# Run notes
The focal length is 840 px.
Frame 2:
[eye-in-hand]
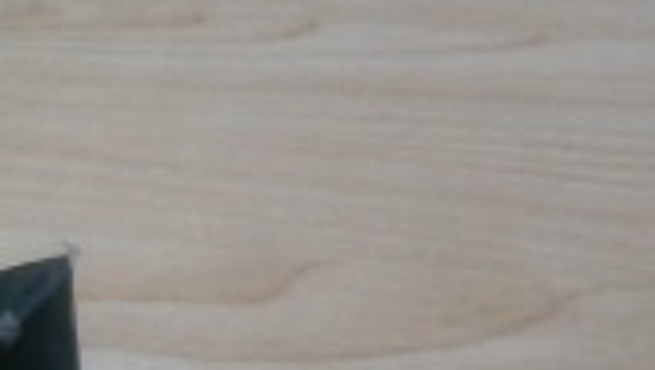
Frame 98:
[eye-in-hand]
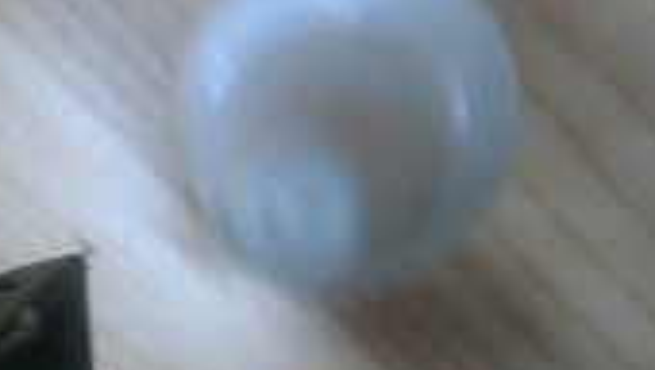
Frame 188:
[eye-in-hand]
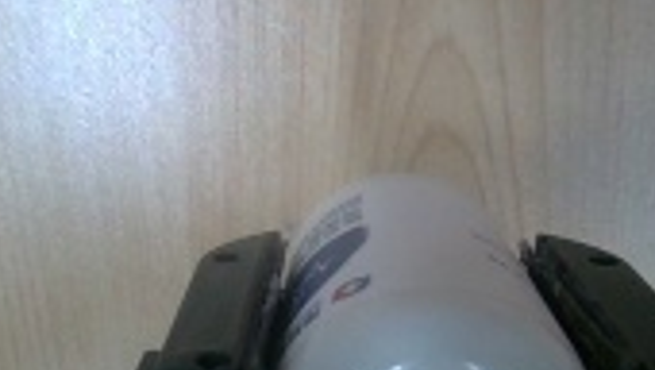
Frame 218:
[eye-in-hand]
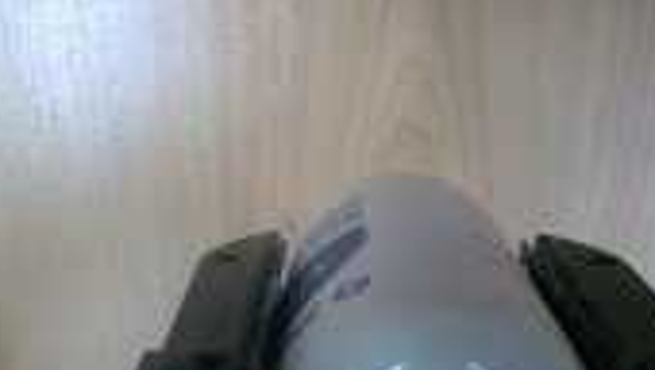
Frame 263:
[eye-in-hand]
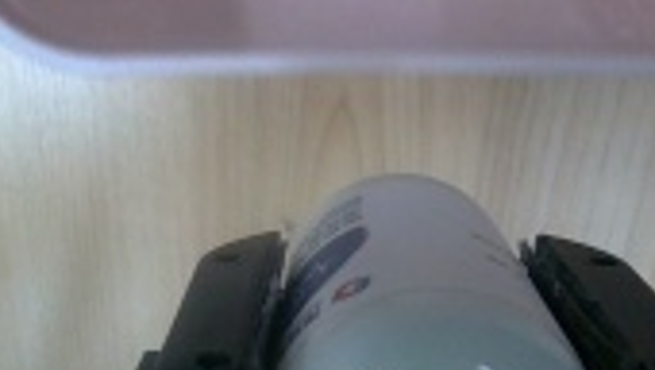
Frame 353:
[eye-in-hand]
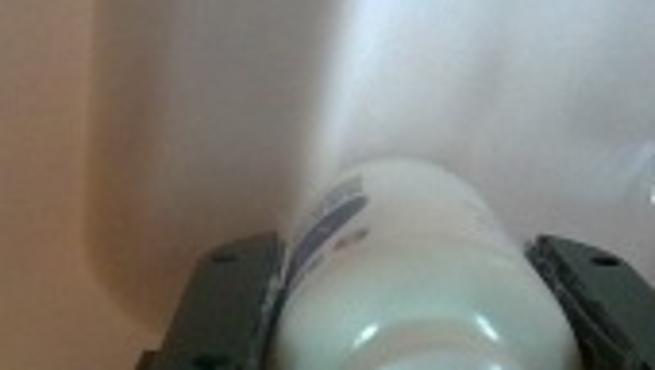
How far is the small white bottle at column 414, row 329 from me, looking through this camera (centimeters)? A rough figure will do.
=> 8 centimeters
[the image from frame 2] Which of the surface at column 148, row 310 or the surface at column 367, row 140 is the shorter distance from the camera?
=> the surface at column 148, row 310
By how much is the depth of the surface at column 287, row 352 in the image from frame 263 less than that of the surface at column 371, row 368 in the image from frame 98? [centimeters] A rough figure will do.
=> 5 centimeters
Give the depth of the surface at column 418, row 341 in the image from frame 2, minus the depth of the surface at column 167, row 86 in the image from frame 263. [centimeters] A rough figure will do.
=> -10 centimeters
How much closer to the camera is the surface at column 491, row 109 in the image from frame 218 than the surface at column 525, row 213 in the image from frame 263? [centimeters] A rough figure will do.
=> 8 centimeters
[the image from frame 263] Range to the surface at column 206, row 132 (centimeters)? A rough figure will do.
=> 26 centimeters
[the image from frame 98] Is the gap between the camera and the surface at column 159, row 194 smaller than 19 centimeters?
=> yep
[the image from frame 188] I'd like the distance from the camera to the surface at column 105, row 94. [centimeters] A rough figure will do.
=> 15 centimeters
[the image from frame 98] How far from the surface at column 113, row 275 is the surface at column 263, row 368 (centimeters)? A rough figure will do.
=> 3 centimeters
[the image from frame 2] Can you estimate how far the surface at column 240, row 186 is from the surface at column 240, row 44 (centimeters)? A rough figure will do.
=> 6 centimeters
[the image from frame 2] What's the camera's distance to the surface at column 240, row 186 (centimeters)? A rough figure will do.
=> 19 centimeters
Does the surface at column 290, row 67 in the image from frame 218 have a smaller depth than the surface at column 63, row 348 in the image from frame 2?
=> nope
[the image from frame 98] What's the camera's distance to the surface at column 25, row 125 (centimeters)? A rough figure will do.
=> 13 centimeters
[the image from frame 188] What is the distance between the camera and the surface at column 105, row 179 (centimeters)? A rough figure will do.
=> 15 centimeters
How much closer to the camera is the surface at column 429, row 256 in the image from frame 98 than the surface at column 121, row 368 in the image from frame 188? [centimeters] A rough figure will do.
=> 4 centimeters
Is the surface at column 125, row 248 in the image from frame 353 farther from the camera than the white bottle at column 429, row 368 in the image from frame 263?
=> yep
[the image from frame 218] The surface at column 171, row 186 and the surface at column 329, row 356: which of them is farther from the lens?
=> the surface at column 171, row 186
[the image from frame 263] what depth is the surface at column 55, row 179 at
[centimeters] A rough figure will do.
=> 27 centimeters
